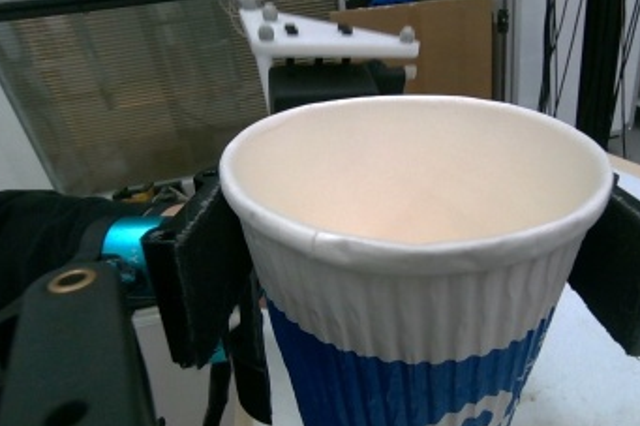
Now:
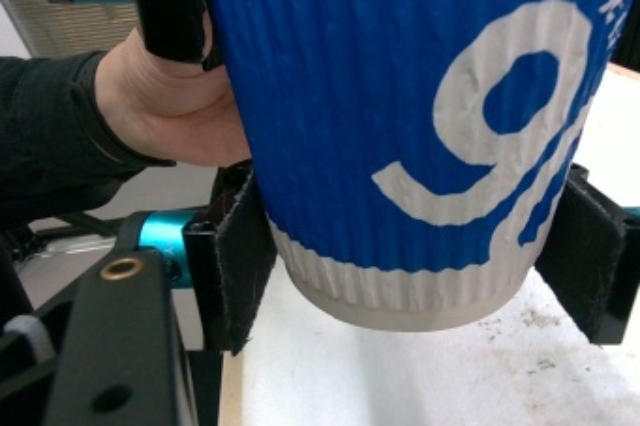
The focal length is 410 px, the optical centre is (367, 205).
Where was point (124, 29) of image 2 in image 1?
[122, 114]
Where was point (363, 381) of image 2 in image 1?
out of view
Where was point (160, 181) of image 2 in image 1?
hidden
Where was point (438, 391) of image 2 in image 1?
out of view
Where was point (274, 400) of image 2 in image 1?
out of view
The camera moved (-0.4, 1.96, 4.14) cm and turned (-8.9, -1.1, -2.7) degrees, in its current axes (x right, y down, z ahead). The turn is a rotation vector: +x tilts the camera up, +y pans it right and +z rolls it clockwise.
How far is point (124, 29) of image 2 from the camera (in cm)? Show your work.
In image 1: (122, 114)
Lens distortion: small
Without the rotation = (122, 114) rotated by (8.9, 1.1, 2.7) degrees = (127, 34)
Parallax in y = 34 - 29 = 5 px, too small to triangulate
Depth ≈ 225.2 cm
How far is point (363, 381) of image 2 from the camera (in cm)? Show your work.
In image 1: out of view, so can't triangulate
Depth ≈ 22.1 cm
